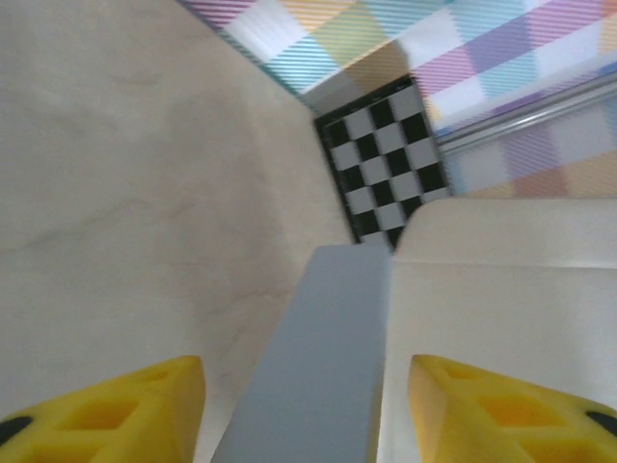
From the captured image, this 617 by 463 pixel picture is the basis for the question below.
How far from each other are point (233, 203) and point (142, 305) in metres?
0.168

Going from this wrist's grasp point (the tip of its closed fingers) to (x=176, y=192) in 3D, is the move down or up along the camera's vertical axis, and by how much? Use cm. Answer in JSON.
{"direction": "up", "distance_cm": 7.6}

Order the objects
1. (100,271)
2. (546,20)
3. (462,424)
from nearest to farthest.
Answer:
1. (462,424)
2. (100,271)
3. (546,20)

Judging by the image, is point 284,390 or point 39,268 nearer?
point 284,390

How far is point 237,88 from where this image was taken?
50.8 cm

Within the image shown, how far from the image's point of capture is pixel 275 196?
0.516 m

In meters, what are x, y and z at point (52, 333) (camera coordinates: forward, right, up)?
(0.259, -0.173, -0.069)

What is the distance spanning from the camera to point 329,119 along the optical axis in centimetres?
64.2

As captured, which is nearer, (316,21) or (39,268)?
(39,268)

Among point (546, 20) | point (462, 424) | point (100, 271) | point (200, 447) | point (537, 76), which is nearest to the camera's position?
point (462, 424)

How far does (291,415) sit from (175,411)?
0.096 feet

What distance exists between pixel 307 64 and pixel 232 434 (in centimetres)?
60.6

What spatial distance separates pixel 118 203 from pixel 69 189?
0.128ft

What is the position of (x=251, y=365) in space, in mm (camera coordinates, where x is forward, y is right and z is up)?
(403, -55, -141)

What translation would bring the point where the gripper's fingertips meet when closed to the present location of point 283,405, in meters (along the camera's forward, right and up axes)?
(0.001, -0.006, -0.008)

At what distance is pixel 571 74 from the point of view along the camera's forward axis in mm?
678

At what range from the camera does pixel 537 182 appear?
29.02 inches

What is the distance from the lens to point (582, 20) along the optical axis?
1.862 ft

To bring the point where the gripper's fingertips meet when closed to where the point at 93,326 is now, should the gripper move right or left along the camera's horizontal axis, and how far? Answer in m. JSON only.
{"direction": "left", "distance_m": 0.158}

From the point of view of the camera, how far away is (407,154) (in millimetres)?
594

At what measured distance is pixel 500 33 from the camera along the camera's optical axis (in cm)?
57.7

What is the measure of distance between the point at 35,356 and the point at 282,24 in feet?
1.610

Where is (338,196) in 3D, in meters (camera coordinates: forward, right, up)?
(0.667, 0.063, 0.064)

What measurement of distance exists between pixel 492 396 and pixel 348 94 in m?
0.674

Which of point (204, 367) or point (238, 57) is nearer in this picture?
point (204, 367)

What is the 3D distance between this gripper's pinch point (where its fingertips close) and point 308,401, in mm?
8

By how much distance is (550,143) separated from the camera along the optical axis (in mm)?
738
